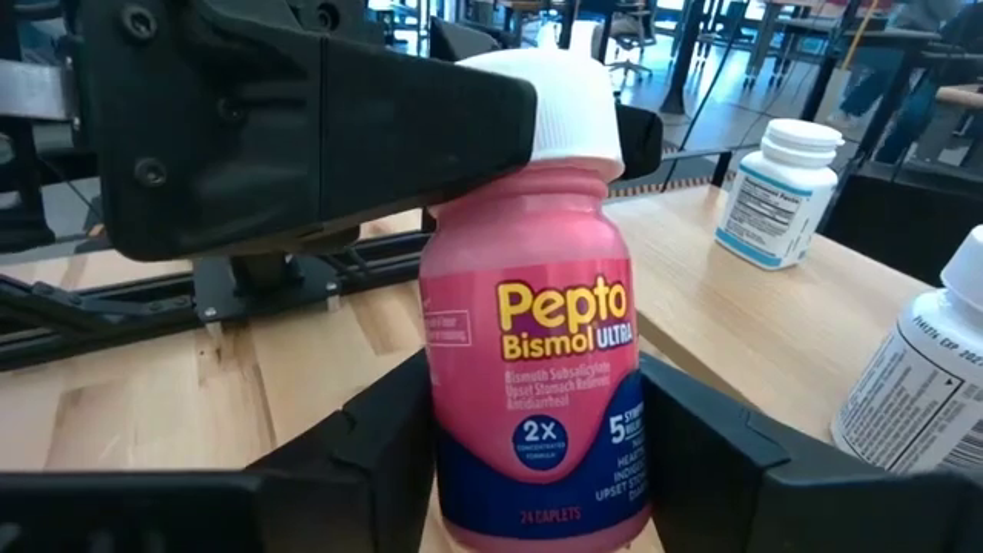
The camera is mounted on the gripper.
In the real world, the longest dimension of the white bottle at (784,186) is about three inches.
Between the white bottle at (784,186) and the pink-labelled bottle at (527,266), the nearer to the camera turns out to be the pink-labelled bottle.
